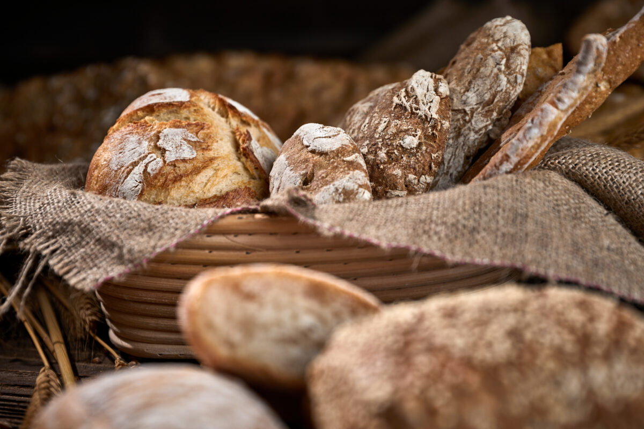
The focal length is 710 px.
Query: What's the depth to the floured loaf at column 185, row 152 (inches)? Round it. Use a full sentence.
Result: Seen from the camera, the floured loaf at column 185, row 152 lies at a depth of 28 in.
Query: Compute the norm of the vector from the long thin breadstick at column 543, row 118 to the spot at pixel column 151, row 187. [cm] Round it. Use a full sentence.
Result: The vector from the long thin breadstick at column 543, row 118 to the spot at pixel column 151, row 187 has a length of 38 cm.
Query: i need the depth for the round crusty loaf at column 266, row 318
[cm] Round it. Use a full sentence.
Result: From where the picture was taken, the round crusty loaf at column 266, row 318 is about 44 cm away.
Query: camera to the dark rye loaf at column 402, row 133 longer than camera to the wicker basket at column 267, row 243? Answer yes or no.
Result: Yes
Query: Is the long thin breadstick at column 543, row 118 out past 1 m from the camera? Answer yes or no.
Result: No
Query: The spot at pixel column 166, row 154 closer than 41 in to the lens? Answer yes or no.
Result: Yes
